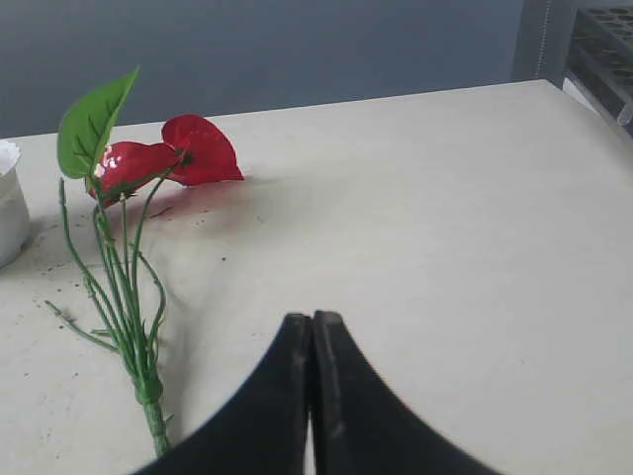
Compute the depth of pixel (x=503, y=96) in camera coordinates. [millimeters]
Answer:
approx. 692 millimeters
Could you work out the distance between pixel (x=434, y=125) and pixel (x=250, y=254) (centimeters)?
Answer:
approx. 32.6 centimeters
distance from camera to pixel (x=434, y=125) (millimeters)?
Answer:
approx. 638 millimeters
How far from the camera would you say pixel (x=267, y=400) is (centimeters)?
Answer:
approx. 7.8 centimeters
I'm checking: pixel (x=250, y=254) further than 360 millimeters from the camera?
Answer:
yep
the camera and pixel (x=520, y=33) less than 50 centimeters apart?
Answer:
nope
